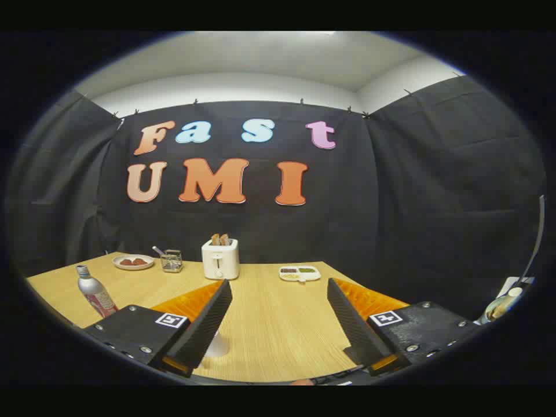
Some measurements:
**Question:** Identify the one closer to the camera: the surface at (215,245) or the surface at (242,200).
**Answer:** surface at (215,245)

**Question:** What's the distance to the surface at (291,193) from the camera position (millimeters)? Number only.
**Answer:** 921

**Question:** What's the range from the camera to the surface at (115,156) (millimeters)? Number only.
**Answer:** 816

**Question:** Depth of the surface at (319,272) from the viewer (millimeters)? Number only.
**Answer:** 739

